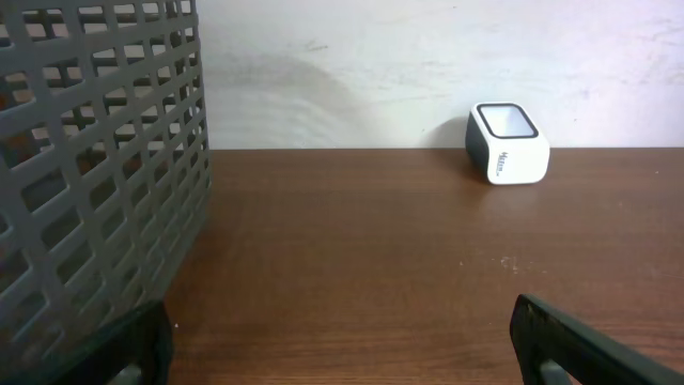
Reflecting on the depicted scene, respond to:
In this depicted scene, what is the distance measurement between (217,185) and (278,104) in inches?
7.16

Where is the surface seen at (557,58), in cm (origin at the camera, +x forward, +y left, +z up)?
(55.4, -34.5, 21.7)

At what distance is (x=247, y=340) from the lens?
282mm

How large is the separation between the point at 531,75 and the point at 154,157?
571 mm

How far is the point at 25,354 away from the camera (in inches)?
6.41

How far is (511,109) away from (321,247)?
37.2cm

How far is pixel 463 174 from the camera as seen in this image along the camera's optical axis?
535mm

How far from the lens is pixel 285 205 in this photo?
461 mm

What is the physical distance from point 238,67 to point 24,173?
0.462m

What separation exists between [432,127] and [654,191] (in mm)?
330

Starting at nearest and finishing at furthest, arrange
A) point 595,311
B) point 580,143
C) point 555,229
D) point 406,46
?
1. point 595,311
2. point 555,229
3. point 406,46
4. point 580,143

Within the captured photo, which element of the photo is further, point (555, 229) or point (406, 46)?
point (406, 46)

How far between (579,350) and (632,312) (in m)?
0.320

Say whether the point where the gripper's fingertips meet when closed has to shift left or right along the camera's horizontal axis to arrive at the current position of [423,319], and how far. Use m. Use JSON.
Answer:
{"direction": "right", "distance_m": 0.070}

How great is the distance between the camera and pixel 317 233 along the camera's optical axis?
0.408 m

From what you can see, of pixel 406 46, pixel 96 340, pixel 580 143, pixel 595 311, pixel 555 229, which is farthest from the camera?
pixel 580 143

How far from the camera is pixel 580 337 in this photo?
0.072 m

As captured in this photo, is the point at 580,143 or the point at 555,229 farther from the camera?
the point at 580,143

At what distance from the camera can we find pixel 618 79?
0.568m

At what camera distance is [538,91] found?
58.0 centimetres

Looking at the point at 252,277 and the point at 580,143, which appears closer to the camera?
the point at 252,277

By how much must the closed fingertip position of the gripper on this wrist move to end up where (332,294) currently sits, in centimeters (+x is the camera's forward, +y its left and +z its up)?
(22.9, 0.9, -6.1)

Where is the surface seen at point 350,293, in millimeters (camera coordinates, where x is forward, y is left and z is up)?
(325, -6, -94)

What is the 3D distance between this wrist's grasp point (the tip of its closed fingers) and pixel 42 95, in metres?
0.173

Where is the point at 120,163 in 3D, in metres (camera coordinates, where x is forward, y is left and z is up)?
(0.220, 0.143, 0.019)

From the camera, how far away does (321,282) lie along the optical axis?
338 millimetres

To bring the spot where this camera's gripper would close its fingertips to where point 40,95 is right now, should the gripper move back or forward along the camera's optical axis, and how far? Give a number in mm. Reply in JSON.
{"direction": "forward", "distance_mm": 64}
